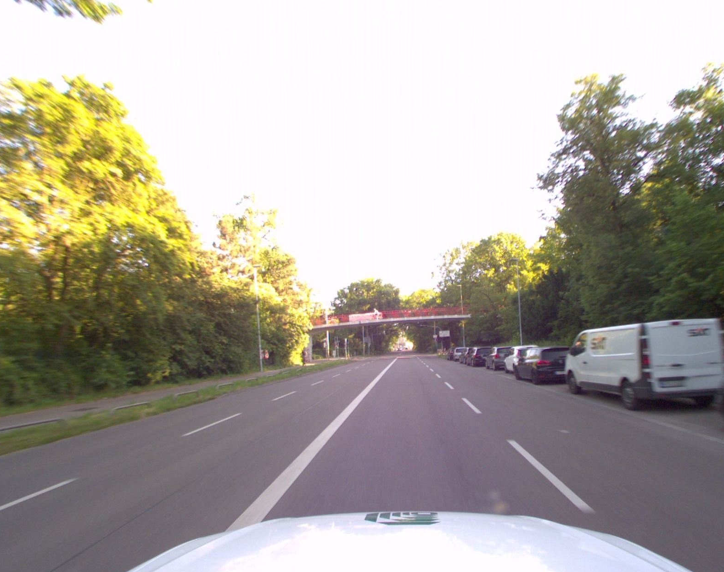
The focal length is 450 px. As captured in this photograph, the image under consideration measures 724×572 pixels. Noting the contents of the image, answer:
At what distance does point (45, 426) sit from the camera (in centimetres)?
1050

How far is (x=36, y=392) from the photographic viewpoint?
16.0m

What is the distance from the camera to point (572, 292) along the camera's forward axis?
2790 centimetres

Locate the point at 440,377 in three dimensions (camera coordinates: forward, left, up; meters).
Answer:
(21.54, -3.97, -4.51)

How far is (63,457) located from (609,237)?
2113 cm

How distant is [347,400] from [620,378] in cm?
723

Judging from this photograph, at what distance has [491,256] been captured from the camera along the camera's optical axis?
72046 mm

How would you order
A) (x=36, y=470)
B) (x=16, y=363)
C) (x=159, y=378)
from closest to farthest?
(x=36, y=470) → (x=16, y=363) → (x=159, y=378)

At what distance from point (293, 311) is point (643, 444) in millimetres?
45844

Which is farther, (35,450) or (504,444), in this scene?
(35,450)

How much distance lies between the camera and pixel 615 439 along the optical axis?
6.58 meters

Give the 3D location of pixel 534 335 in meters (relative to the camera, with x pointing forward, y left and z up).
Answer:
(36.78, -14.82, -4.22)

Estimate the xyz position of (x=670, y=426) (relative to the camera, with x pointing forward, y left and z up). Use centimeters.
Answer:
(736, -556, -249)

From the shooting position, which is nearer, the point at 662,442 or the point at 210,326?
the point at 662,442

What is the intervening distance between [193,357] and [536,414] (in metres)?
20.3

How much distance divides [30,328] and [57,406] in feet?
8.91

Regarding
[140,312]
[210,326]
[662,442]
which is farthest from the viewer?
[210,326]

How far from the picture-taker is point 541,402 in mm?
11053

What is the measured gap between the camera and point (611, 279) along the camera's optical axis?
1899 cm

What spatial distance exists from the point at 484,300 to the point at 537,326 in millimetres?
20399

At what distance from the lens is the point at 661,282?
17069mm

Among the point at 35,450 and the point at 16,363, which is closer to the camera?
the point at 35,450

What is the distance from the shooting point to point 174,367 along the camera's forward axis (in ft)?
77.8
